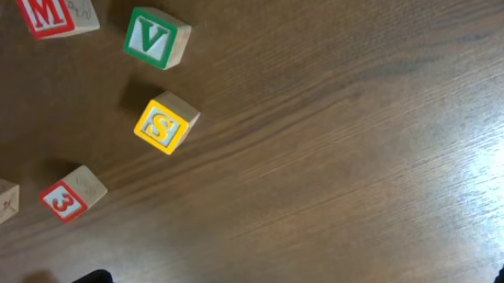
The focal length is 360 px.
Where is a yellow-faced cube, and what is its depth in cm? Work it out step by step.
Pixel: (168, 119)
Opposite edges: (152, 143), (180, 99)
Apparent size = √((180 − 152)² + (143 − 99)²) = 52 px
Physical size ≈ 3.9 cm
Distance from the camera = focal length × physical size / apparent size = 360 × 3.9 / 52 = 27.0 cm
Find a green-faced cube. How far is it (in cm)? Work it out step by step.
Pixel: (158, 33)
Opposite edges: (146, 61), (165, 13)
Apparent size = √((165 − 146)² + (61 − 13)²) = 52 px
Physical size ≈ 3.3 cm
Distance from the camera = focal length × physical size / apparent size = 360 × 3.3 / 52 = 22.8 cm
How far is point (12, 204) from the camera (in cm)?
31.0
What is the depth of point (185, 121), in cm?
24.9
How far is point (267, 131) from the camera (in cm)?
28.2
